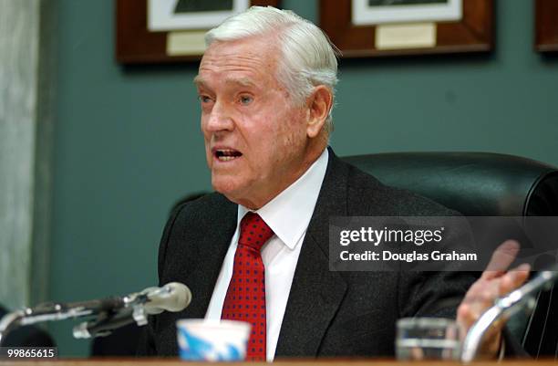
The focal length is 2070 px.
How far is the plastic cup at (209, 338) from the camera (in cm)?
291.6
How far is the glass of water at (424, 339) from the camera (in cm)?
288.1
